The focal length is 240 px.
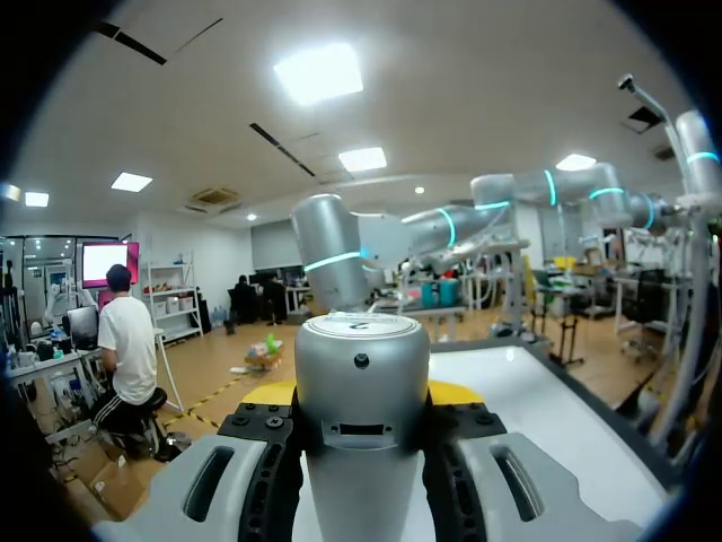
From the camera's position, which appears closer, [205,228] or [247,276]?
[205,228]

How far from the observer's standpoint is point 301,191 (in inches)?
159.09

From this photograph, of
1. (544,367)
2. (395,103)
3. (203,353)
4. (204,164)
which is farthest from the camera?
(203,353)

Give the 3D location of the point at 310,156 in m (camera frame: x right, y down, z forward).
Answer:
(-0.755, -1.658, 2.854)

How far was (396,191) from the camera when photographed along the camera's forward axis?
4.401 metres

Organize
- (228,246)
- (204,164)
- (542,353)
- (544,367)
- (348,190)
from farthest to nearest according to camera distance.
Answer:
1. (228,246)
2. (348,190)
3. (204,164)
4. (542,353)
5. (544,367)

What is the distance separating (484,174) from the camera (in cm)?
362.5

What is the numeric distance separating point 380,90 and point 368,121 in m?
0.525

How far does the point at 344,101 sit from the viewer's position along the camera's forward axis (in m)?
1.785

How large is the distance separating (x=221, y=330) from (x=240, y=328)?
442mm

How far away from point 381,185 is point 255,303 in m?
3.742

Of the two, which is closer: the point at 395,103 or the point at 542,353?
the point at 542,353

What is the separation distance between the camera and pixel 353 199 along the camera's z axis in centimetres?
468.1

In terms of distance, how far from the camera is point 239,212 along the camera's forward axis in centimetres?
437.0

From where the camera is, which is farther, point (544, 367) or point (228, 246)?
point (228, 246)

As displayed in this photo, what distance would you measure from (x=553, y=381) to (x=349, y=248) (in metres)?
0.548

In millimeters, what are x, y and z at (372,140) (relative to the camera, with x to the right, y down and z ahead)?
(73, -1729, 2618)

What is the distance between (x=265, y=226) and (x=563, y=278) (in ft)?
21.934

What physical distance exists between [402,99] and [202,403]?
3.383 meters

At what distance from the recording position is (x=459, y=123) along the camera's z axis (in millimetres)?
2192

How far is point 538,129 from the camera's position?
76.36 inches

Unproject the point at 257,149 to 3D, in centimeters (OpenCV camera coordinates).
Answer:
(-132.8, -158.3, 238.1)

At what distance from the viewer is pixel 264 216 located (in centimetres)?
495.3
